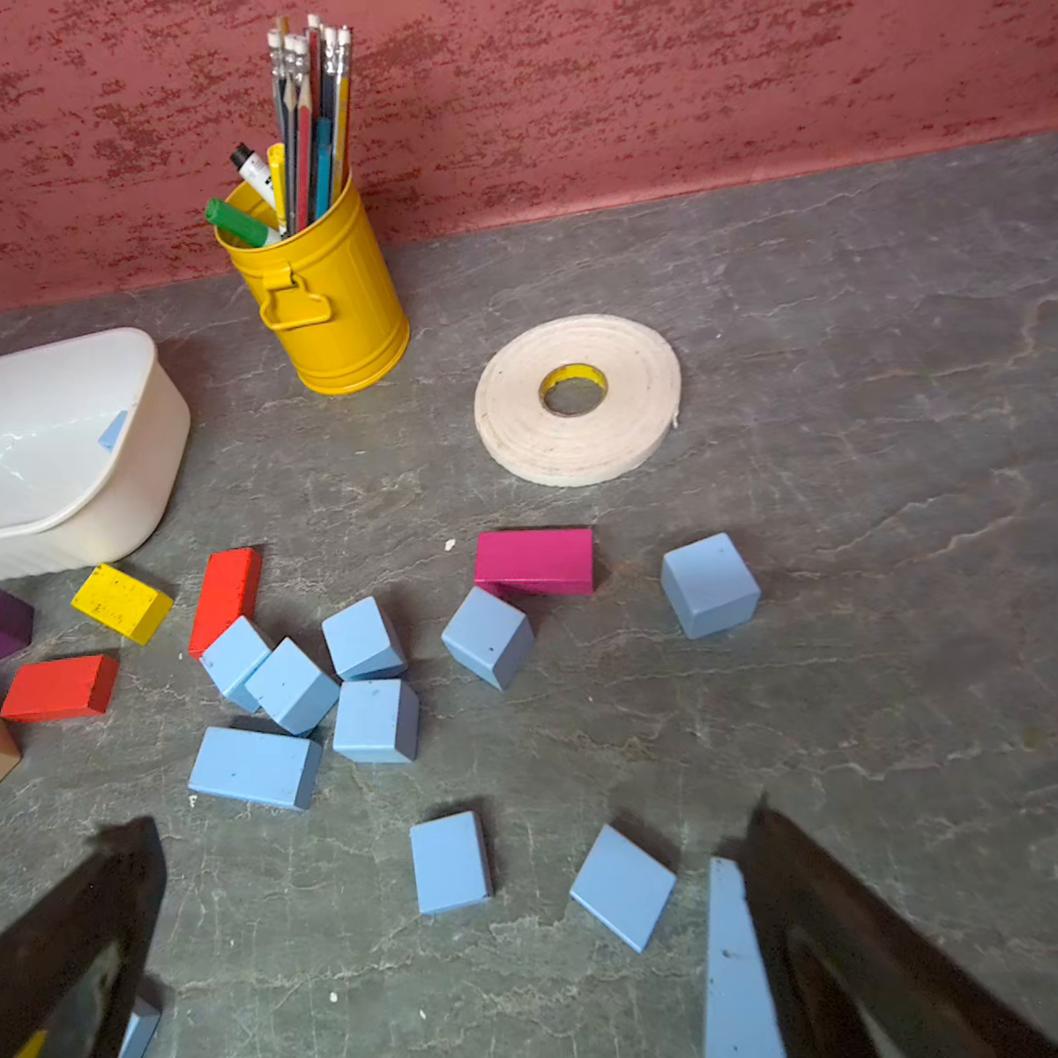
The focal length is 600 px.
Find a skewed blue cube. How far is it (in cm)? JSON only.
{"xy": [711, 589], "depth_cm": 26.0}
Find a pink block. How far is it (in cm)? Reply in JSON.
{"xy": [529, 560], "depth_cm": 30.7}
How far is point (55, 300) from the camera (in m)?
0.660
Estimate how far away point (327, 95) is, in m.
0.328
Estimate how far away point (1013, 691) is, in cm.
23.6
